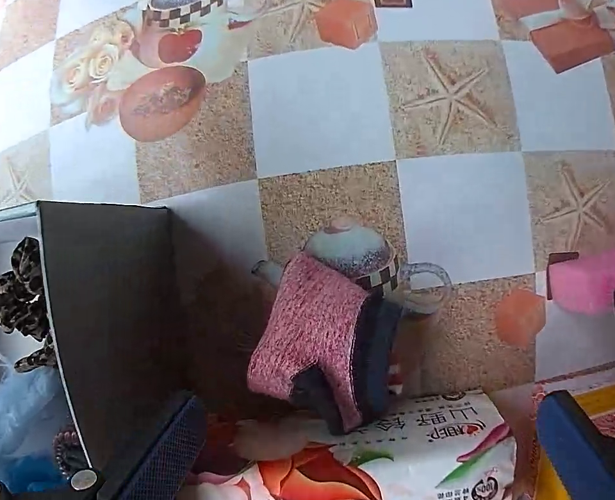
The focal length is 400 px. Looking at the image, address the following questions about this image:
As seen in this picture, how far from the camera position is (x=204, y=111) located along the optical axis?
186 mm

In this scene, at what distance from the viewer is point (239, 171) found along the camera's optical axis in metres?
0.186

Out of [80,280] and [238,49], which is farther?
[238,49]

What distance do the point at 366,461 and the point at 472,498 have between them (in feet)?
0.154

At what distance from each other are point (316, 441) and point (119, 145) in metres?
0.178

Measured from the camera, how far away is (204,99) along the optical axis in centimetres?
18.5

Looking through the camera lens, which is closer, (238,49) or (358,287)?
(358,287)

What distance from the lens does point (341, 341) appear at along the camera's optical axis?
142 millimetres

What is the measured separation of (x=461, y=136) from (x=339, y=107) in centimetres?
6.0

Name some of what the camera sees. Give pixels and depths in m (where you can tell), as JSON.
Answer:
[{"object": "grey box", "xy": [106, 307], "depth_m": 0.129}, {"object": "leopard scrunchie", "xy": [16, 288]}, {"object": "table", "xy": [446, 204], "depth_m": 0.177}]

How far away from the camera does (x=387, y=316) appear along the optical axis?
0.145 m

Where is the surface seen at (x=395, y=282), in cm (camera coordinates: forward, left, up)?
(18.2, -4.1, -1.5)

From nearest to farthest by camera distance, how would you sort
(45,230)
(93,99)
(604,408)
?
1. (45,230)
2. (604,408)
3. (93,99)

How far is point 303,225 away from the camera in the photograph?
185mm

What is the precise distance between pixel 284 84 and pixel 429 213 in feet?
0.308

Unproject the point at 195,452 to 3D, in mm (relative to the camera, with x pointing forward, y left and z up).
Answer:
(100, 34, -57)

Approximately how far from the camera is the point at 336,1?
0.174 metres

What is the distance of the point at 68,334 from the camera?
0.105 metres
